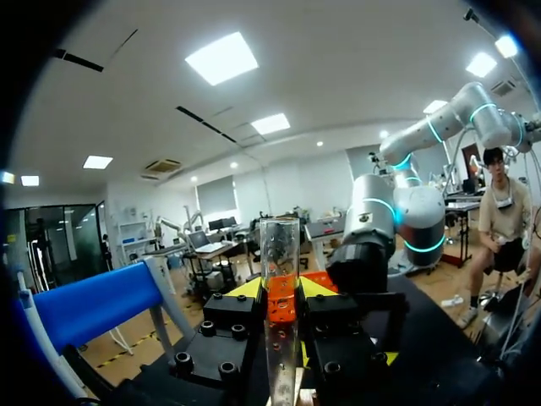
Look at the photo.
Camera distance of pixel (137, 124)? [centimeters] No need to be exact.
171 centimeters.

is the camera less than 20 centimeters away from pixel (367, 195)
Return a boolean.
False

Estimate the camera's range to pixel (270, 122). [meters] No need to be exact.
2.86 meters.

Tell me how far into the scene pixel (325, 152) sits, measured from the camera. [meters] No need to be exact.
5.03 meters.

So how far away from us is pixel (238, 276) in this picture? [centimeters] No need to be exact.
304 centimeters.

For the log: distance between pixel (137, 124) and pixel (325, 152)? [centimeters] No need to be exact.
475 centimeters.

